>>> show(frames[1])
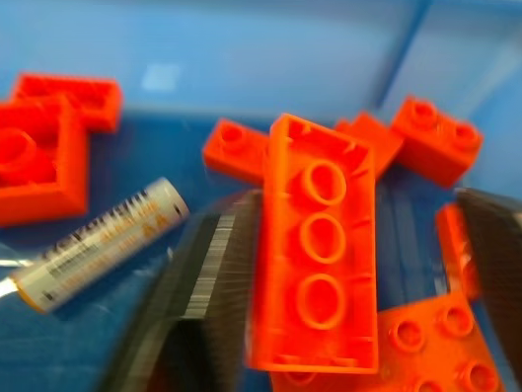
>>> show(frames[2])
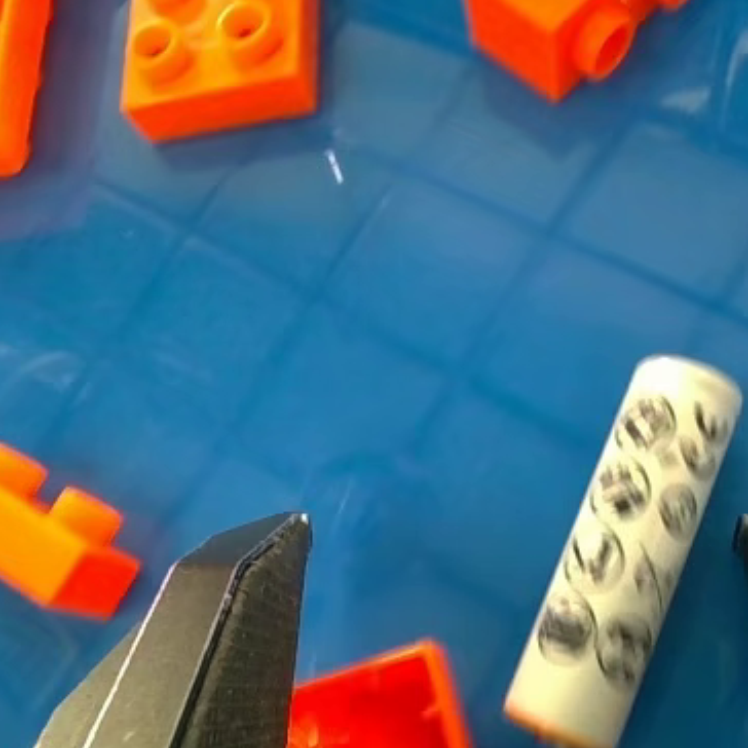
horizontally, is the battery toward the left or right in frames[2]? Right
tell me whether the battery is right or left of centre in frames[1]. Left
